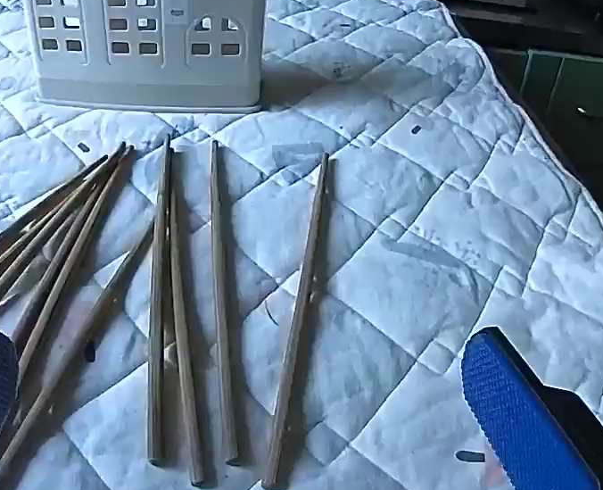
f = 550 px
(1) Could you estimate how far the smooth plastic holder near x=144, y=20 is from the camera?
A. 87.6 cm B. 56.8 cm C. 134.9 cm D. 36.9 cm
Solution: D
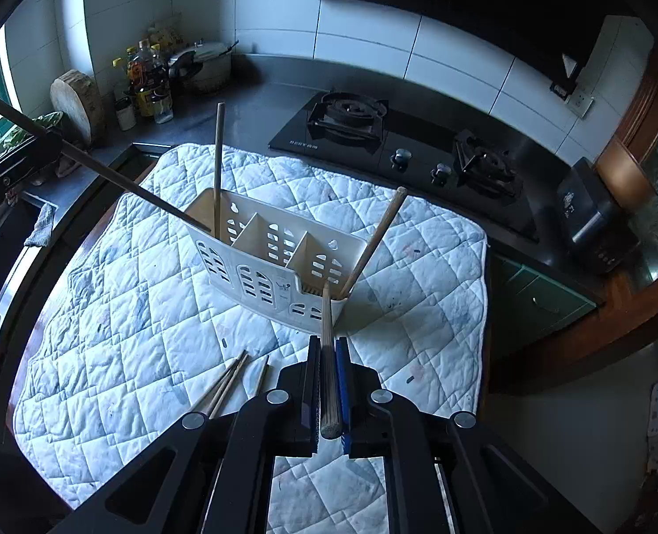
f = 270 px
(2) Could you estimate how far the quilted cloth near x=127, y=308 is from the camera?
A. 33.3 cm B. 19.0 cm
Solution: A
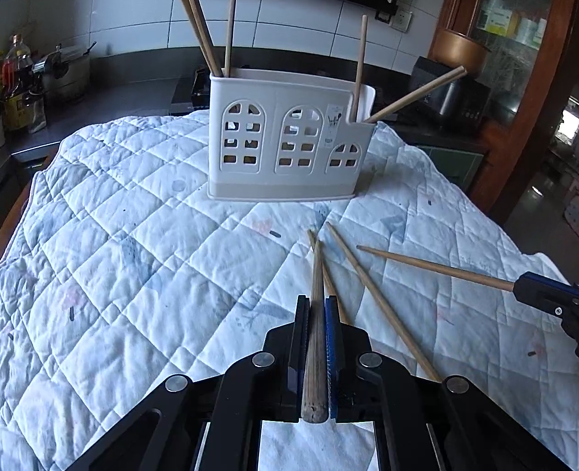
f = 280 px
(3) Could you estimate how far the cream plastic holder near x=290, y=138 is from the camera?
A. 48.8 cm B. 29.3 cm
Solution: B
